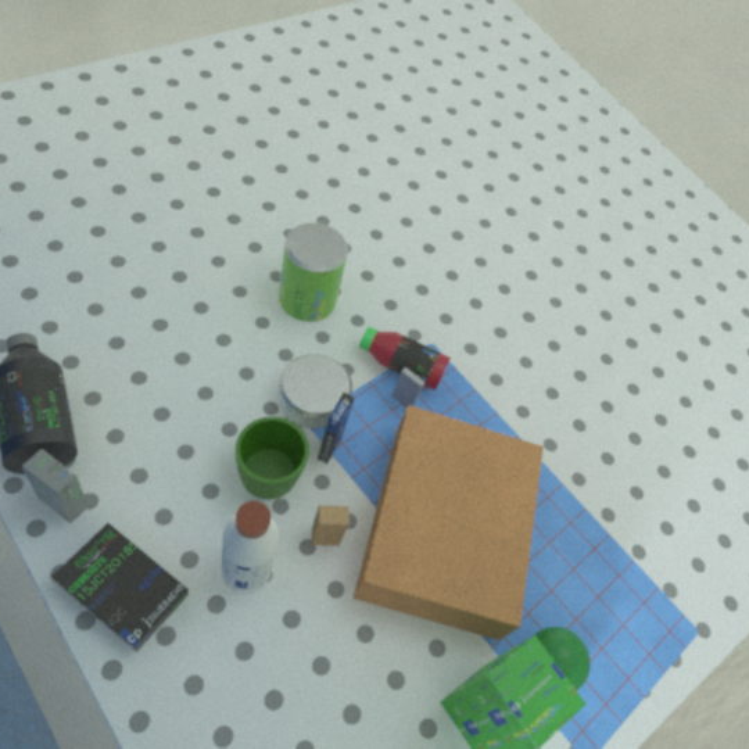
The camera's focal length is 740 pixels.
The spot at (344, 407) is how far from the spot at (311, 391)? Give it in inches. 4 inches
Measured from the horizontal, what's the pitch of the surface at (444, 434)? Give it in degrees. 0°
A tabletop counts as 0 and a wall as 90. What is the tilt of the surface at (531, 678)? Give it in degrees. 0°
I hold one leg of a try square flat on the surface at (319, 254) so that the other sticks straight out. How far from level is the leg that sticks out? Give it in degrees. 90°
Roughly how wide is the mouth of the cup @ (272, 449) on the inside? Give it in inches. 3 inches
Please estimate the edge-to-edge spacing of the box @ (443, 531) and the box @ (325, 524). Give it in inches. 1 inch
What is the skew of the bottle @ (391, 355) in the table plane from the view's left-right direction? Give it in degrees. 24°
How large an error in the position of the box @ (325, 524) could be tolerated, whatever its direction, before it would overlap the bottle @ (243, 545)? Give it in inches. 2 inches
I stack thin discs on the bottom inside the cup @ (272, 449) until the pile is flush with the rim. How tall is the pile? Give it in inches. 2 inches
